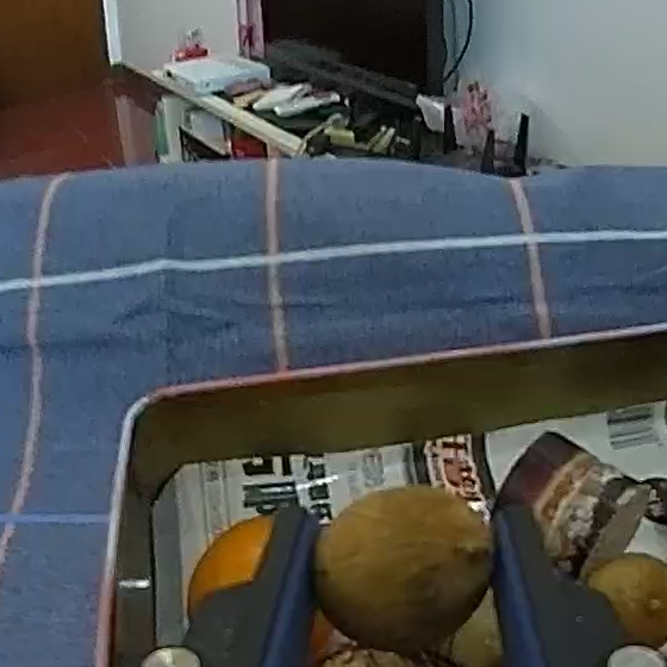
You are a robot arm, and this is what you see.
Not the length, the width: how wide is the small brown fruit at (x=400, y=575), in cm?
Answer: 2.7 cm
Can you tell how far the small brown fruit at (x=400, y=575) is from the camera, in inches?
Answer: 4.0 in
